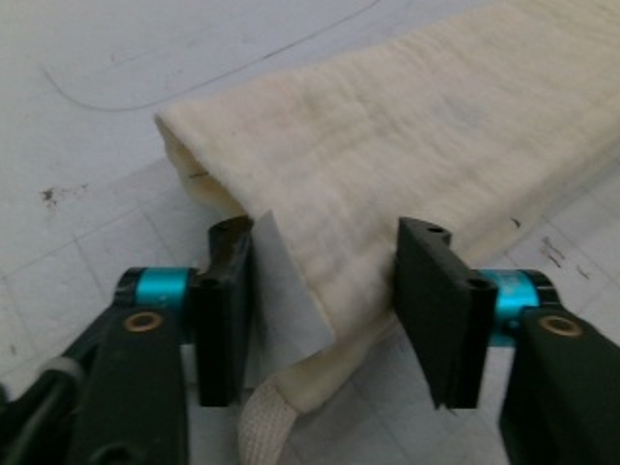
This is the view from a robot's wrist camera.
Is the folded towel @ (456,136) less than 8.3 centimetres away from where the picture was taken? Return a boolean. false
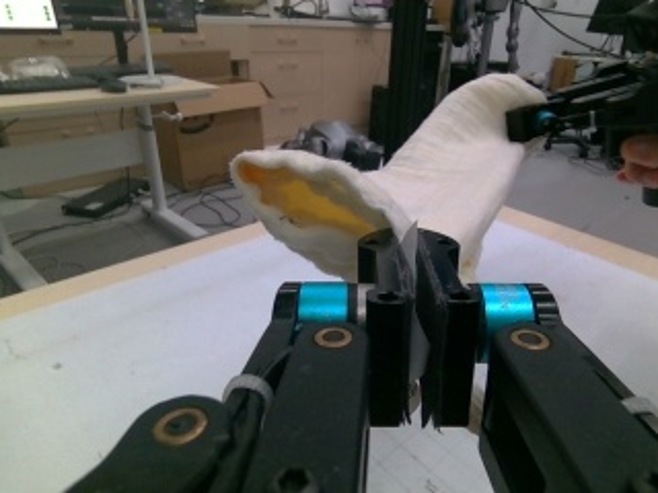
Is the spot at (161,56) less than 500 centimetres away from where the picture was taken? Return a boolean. true
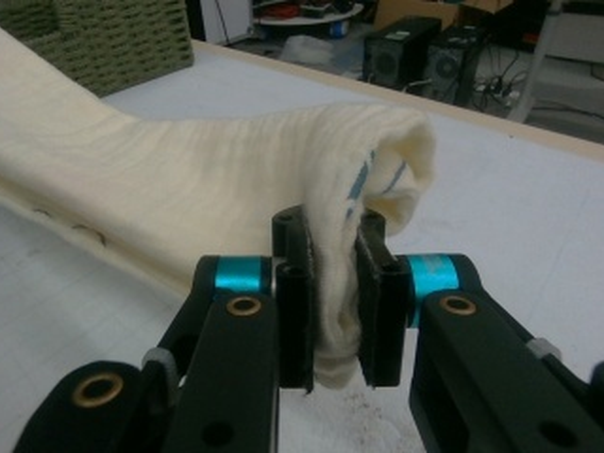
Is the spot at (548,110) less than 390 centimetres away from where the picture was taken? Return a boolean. true
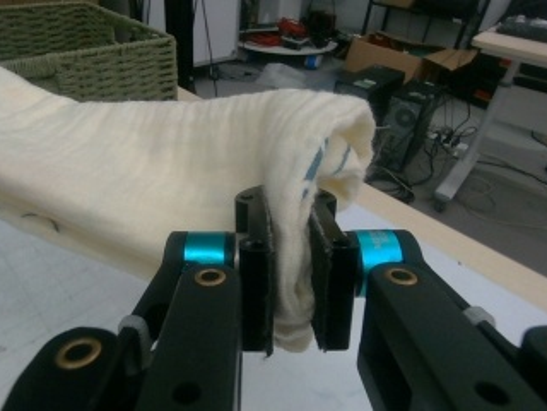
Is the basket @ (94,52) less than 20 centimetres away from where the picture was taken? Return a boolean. false
